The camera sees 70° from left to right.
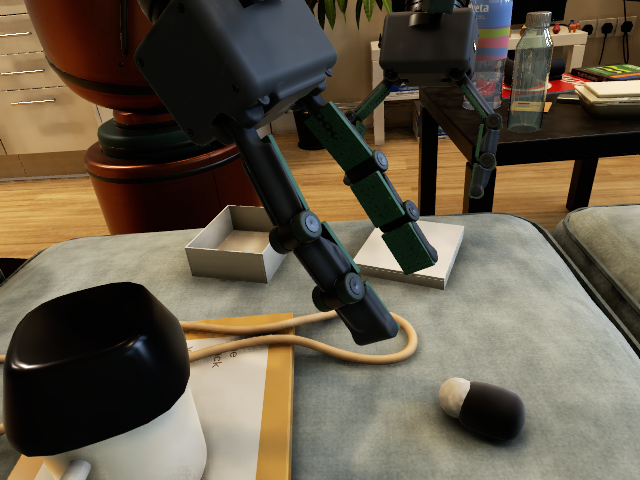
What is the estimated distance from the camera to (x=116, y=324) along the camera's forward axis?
0.23m

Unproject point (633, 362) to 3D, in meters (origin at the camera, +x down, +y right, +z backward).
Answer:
(0.100, 0.256, -0.376)

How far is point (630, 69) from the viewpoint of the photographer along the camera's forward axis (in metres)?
1.21

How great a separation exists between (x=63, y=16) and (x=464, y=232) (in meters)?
0.70

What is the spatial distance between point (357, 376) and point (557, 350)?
16.8cm

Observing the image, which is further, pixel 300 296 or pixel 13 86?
pixel 13 86

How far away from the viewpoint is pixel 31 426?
0.21 m

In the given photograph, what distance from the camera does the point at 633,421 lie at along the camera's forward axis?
31.9 cm

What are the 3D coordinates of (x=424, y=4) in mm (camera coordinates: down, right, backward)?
(-219, 97, -427)

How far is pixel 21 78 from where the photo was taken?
6.568 ft

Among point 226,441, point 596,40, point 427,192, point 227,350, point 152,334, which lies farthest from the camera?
point 596,40

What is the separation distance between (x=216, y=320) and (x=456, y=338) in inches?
8.62

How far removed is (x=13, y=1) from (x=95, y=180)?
4.690 feet

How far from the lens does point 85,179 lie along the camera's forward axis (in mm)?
2247

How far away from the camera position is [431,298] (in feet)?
1.49

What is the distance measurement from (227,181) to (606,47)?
2241 mm

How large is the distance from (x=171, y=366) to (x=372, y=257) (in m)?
0.30

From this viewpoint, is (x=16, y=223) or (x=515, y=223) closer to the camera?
(x=515, y=223)

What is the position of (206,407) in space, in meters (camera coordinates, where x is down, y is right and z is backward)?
(0.125, -0.085, -0.344)

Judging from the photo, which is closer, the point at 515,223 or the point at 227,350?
the point at 227,350

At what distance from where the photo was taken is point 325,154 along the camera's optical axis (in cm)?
225.9

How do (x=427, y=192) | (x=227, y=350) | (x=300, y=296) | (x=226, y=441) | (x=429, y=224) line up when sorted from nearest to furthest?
(x=226, y=441), (x=227, y=350), (x=300, y=296), (x=429, y=224), (x=427, y=192)

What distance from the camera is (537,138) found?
893 millimetres
